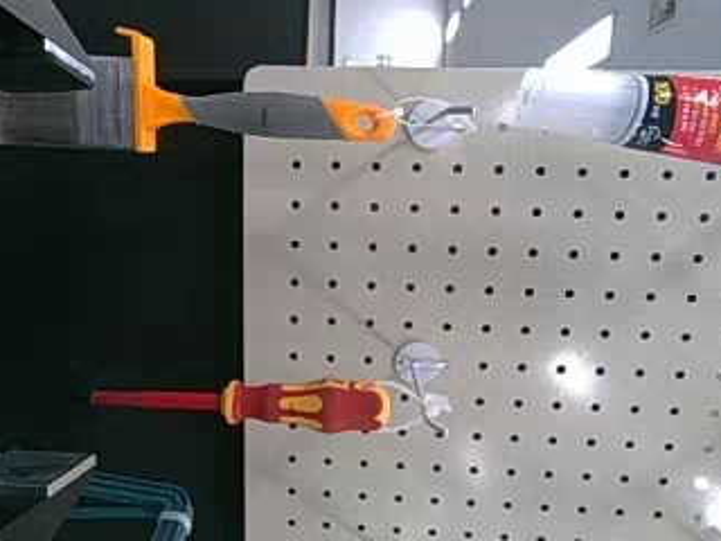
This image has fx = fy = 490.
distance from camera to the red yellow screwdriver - 0.282 metres.
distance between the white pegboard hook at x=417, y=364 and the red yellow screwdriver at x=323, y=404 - 0.109 metres.
